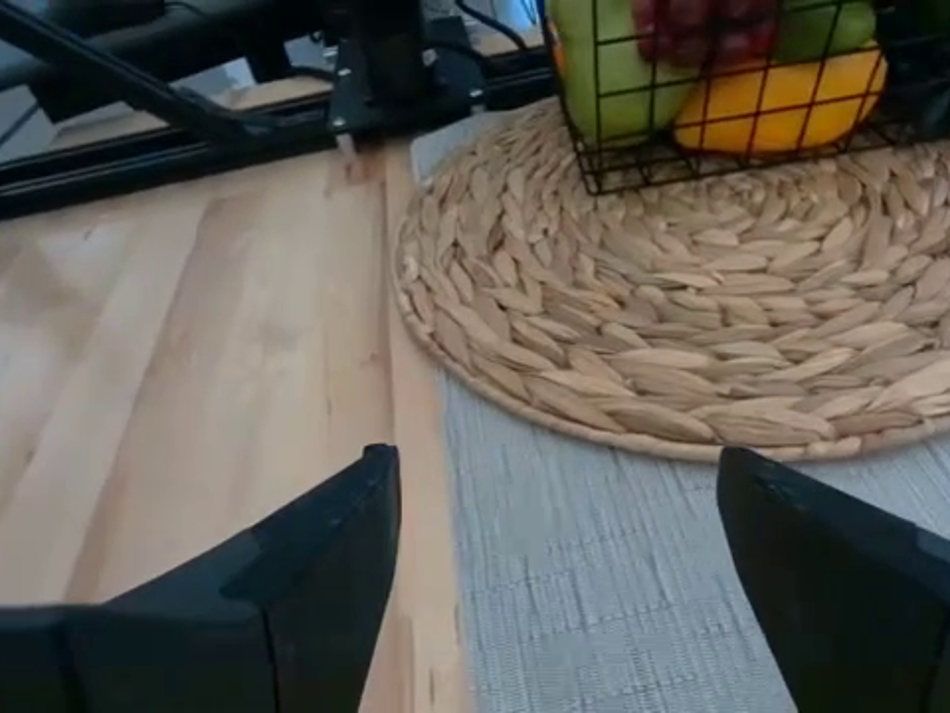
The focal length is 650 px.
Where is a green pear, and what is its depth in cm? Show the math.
Pixel: (844, 38)
Edge pixels: (778, 31), (873, 31)
Size in the image = 873 - 778 = 95 px
True size ~ 4.7 cm
Distance from the camera = focal length * true size / size in the image = 650 * 4.7 / 95 = 32.2 cm
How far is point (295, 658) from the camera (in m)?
0.06
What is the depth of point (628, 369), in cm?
28.1
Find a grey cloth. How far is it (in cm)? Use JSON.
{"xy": [606, 616], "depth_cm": 21.8}
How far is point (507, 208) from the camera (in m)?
0.39
